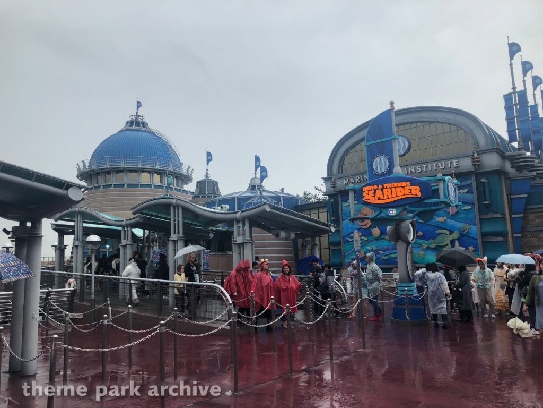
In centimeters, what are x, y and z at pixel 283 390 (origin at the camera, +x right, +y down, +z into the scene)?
(18, 283, 640)

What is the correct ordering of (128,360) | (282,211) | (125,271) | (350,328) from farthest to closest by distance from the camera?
1. (282,211)
2. (125,271)
3. (350,328)
4. (128,360)

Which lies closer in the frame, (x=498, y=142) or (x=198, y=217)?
(x=198, y=217)

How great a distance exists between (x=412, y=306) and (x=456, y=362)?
387cm

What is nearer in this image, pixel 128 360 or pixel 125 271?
pixel 128 360

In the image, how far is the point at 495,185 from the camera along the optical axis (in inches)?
955

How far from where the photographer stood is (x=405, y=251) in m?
12.3

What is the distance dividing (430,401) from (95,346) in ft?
26.0

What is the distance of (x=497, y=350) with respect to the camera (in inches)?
339

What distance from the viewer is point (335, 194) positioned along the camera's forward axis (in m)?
30.4

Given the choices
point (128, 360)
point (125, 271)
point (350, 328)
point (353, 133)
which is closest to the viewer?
point (128, 360)

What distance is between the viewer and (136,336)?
36.7ft

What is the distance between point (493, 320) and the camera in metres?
12.4

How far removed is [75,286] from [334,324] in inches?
383

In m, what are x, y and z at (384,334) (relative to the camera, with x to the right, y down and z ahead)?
(2.84, 3.29, 10.62)

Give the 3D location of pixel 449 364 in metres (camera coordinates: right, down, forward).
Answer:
(3.22, 2.91, 7.62)

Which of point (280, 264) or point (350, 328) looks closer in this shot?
point (350, 328)

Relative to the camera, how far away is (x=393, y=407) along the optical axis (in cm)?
560

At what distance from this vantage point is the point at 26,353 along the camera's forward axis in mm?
7617

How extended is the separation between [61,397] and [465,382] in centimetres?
623

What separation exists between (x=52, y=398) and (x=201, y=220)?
15.1 m

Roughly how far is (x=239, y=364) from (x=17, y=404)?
363 centimetres

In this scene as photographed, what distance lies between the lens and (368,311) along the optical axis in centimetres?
1512
